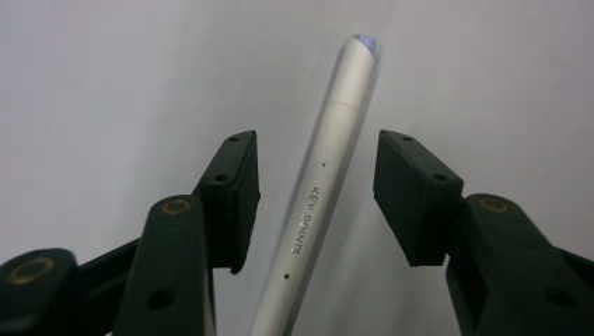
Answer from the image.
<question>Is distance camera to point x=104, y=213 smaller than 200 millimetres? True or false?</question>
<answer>true</answer>
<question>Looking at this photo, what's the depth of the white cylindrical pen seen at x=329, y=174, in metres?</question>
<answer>Roughly 0.125 metres from the viewpoint.</answer>
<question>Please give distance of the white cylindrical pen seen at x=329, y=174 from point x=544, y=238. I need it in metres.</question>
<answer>0.074 metres or so.</answer>
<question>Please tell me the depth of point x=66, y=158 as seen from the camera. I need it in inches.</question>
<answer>Close to 5.9 inches.</answer>
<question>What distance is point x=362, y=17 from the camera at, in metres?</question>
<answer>0.130 metres, roughly.</answer>
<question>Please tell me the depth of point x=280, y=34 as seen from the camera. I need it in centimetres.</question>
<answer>Its depth is about 13.5 centimetres.</answer>
